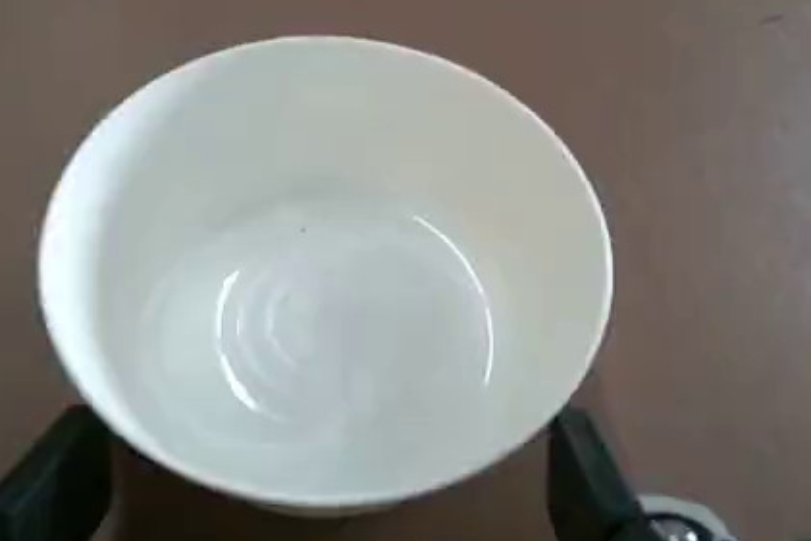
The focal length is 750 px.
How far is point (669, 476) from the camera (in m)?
0.176
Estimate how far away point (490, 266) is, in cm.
19.0
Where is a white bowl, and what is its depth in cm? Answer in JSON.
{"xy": [328, 276], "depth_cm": 19.4}
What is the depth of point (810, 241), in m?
0.225
